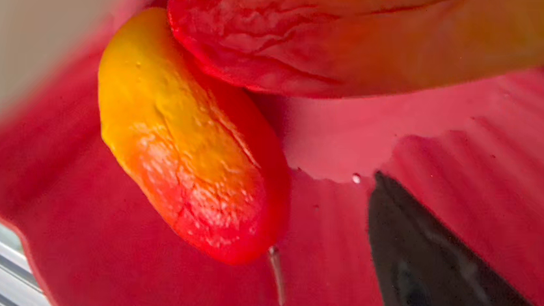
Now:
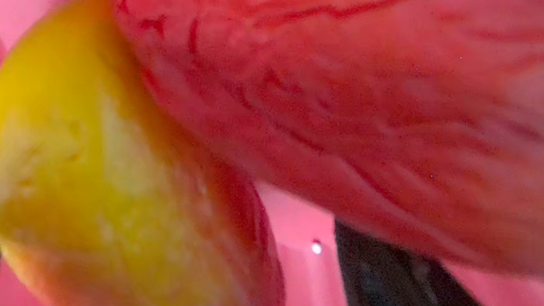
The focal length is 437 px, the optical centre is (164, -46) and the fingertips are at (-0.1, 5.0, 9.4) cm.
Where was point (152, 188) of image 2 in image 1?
[181, 94]
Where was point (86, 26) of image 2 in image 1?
[148, 24]
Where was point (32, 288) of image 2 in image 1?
[123, 162]
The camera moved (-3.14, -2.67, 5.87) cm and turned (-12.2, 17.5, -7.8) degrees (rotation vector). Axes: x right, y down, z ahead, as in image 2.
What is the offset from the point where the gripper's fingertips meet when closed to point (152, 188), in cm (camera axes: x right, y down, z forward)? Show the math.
In image 1: (181, 94)
Lens distortion: small
With the camera's turn undone = (181, 94) rotated by (12.2, -17.5, 7.8) degrees = (34, -8)
Shift in y = -8 - 188 = -196 px
Pixels from centre = -8 - (-46) = 38 px
Depth = (focal length * move down - pixels from centre * move ahead) / shift = (437 * (-2.67) - 38 * 5.87) / (-196) = (-1166.79 - 223.06) / (-196) = -1389.85 / (-196) = 7.1 cm
Right of the camera: about -0.2 cm
Down from the camera: about 3.6 cm
Offset = (right, down, depth) - fingertips = (-0.2, 3.6, 7.1) - (-0.1, 5.0, 9.4) = (-0.1, -1.4, -2.3) cm
Between the fingers? no
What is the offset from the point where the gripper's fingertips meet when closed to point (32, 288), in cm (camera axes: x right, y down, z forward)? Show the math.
In image 1: (123, 162)
Lens distortion: small
With the camera's turn undone = (123, 162) rotated by (12.2, -17.5, 7.8) degrees = (-34, 53)
Shift in y = 53 - 288 = -235 px
Pixels from centre = 53 - (-46) = 99 px
Depth = (focal length * move down - pixels from centre * move ahead) / shift = (437 * (-2.67) - 99 * 5.87) / (-235) = (-1166.79 - 581.13) / (-235) = -1747.92 / (-235) = 7.4 cm
Right of the camera: about -2.3 cm
Down from the camera: about 5.4 cm
Offset = (right, down, depth) - fingertips = (-2.3, 5.4, 7.4) - (-0.1, 5.0, 9.4) = (-2.2, 0.4, -2.0) cm
Between the fingers? maybe
